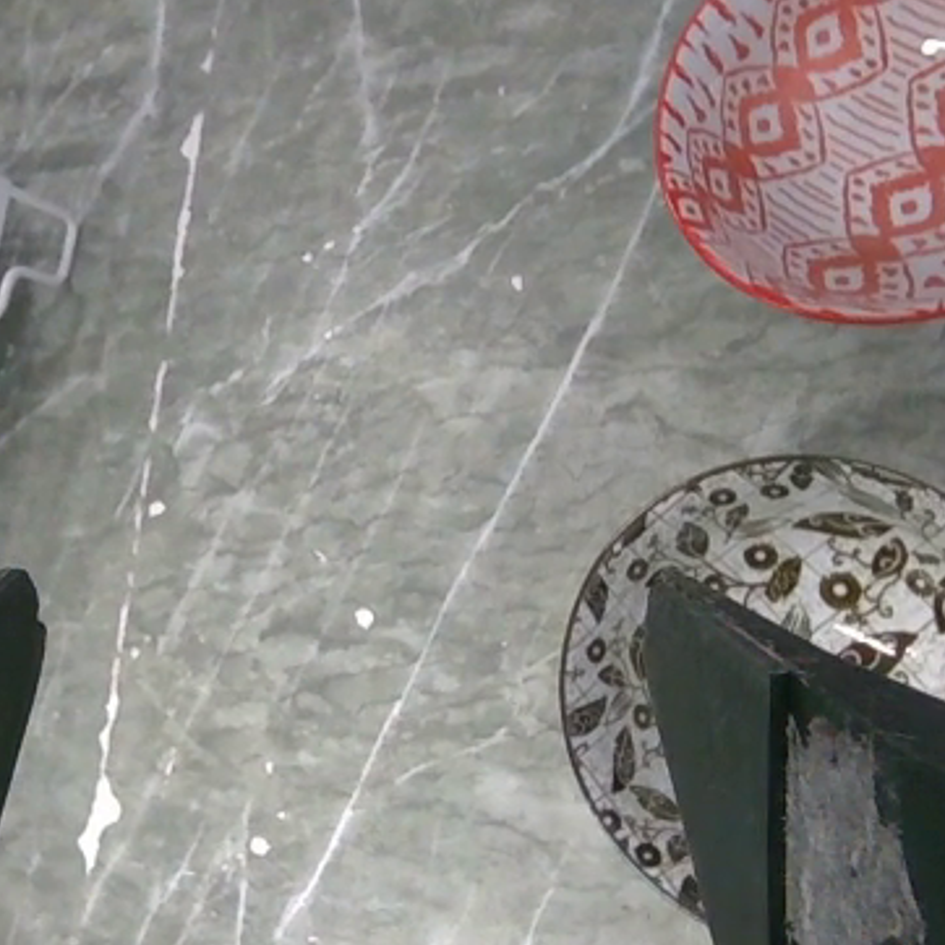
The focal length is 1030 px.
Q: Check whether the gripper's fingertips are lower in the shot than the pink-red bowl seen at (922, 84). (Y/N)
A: Y.
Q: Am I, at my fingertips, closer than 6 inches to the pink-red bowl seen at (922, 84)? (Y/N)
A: N.
